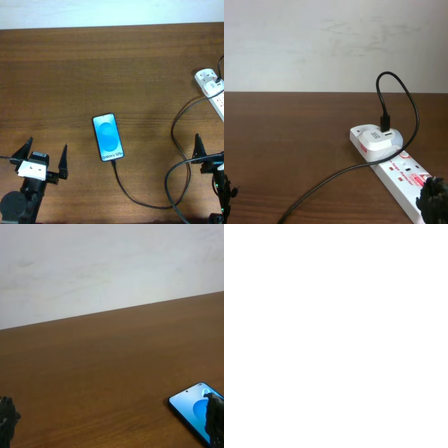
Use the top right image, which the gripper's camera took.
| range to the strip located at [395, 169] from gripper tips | 24.3 centimetres |
